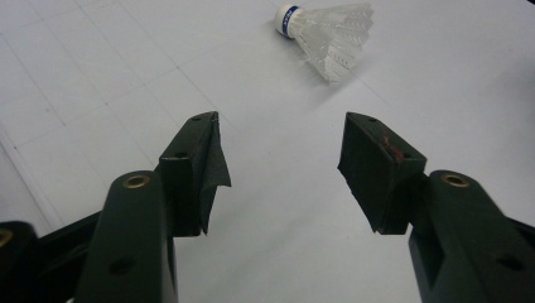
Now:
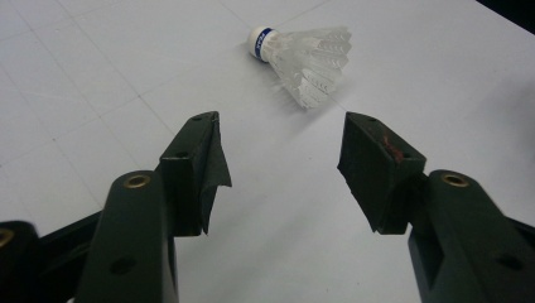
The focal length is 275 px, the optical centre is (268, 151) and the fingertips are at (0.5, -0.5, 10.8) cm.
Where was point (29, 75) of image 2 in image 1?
[81, 46]
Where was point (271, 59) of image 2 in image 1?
[297, 35]
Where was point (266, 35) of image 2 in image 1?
[293, 13]
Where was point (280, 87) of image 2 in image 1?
[304, 62]
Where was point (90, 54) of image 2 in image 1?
[132, 29]
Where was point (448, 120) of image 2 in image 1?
[462, 96]
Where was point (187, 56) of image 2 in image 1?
[219, 32]
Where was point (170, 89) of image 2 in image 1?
[205, 62]
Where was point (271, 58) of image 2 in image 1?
[297, 34]
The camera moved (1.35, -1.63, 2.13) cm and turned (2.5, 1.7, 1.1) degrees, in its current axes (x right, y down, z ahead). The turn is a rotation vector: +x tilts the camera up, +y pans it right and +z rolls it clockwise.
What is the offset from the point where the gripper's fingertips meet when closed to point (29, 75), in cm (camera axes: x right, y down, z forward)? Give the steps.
Match in image 1: (81, 46)
Lens distortion: small
With the camera's turn undone = (81, 46) rotated by (-2.5, -1.7, -1.1) degrees = (70, 61)
Parallax in x = 70 - 29 = 41 px
Pixels from centre = 70 - 268 = -198 px
Depth = (focal length · move right - pixels from centre · move ahead) / parallax = (275 · 1.35 - (-198) · 2.13) / 41 = (371.25 - (-421.74)) / 41 = 792.99 / 41 = 19.3 cm
Right of the camera = (x - centre x) · depth / focal length = (29 - 268) · 19.3 / 275 = -16.8 cm
Down from the camera = (y - centre y) · depth / focal length = (75 - 151) · 19.3 / 275 = -5.3 cm
Offset = (right, down, depth) - fingertips = (-16.8, -5.3, 19.3) - (0.5, -0.5, 10.8) = (-17.3, -4.8, 8.5) cm
Between the fingers? no
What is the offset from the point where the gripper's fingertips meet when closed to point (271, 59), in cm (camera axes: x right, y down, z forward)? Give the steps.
Match in image 1: (297, 35)
Lens distortion: small
With the camera's turn undone = (297, 35) rotated by (-2.5, -1.7, -1.1) degrees = (286, 49)
Parallax in x = 286 - 271 = 15 px
Pixels from centre = 286 - 268 = 18 px
Depth = (focal length · move right - pixels from centre · move ahead) / parallax = (275 · 1.35 - 18 · 2.13) / 15 = (371.25 - 38.34) / 15 = 332.91 / 15 = 22.2 cm
Right of the camera = (x - centre x) · depth / focal length = (271 - 268) · 22.2 / 275 = 0.2 cm
Down from the camera = (y - centre y) · depth / focal length = (59 - 151) · 22.2 / 275 = -7.4 cm
Offset = (right, down, depth) - fingertips = (0.2, -7.4, 22.2) - (0.5, -0.5, 10.8) = (-0.3, -6.9, 11.4) cm
Between the fingers? no
